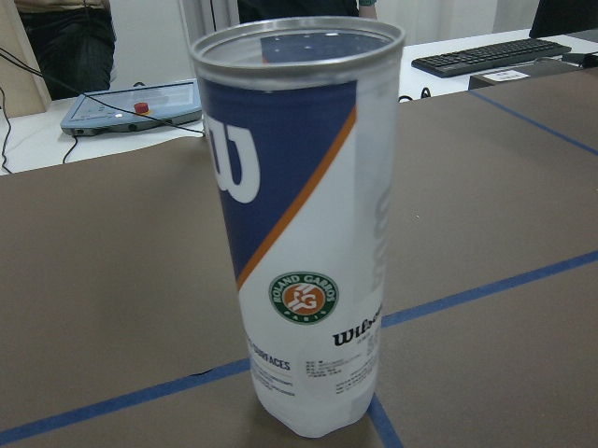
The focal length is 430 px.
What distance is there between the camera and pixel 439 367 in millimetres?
287

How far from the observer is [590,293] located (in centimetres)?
33.2

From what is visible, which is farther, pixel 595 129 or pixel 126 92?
pixel 126 92

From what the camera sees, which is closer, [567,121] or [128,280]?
[128,280]

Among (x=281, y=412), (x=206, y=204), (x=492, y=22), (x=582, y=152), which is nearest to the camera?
(x=281, y=412)

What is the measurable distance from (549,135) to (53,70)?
4.154 feet

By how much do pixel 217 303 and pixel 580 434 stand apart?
0.254 m

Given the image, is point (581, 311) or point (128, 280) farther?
point (128, 280)

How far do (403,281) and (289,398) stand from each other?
164mm

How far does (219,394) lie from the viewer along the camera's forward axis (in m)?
0.281

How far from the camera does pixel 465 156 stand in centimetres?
52.5

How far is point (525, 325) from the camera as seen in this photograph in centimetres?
31.1

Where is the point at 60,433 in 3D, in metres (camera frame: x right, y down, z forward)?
(-0.147, 0.128, 0.265)

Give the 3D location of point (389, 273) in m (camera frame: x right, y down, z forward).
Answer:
(0.076, 0.040, 0.364)

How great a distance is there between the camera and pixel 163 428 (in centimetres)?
26.4

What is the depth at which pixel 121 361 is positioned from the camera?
307 millimetres

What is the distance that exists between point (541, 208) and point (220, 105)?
38.9 cm

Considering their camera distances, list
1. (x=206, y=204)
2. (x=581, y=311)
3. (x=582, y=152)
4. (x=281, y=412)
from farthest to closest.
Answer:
1. (x=582, y=152)
2. (x=206, y=204)
3. (x=581, y=311)
4. (x=281, y=412)

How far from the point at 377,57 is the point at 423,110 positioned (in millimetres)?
550

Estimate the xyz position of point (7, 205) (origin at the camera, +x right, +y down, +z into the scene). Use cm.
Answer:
(-33.5, -2.3, 49.6)

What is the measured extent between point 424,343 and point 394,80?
0.210m

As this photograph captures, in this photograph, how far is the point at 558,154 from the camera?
0.515m

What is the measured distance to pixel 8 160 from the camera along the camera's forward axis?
85.2cm
